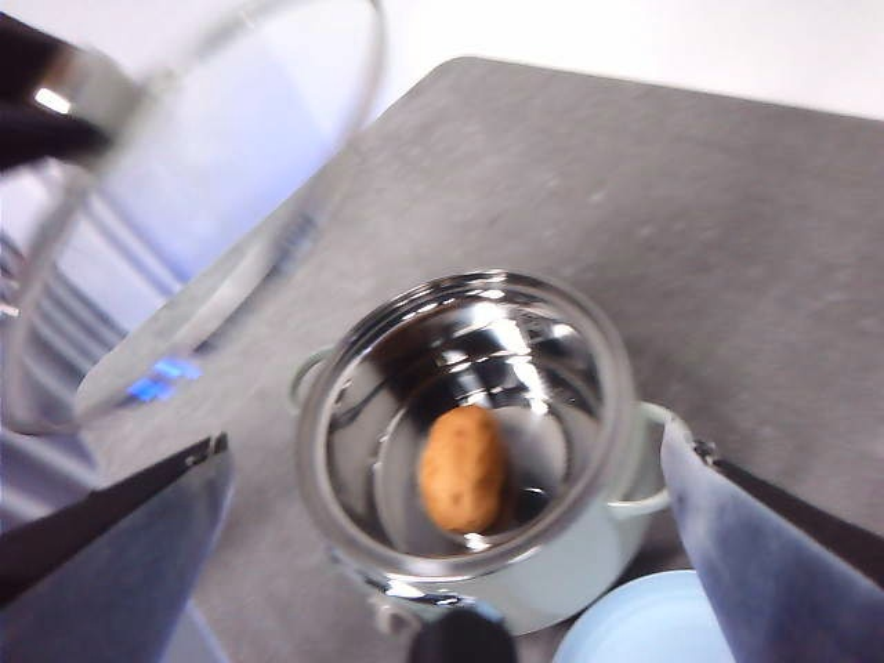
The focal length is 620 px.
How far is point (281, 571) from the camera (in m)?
0.539
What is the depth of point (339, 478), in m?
0.455
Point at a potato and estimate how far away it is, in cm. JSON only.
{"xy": [462, 473], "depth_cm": 42.4}
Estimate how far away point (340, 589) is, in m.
0.511
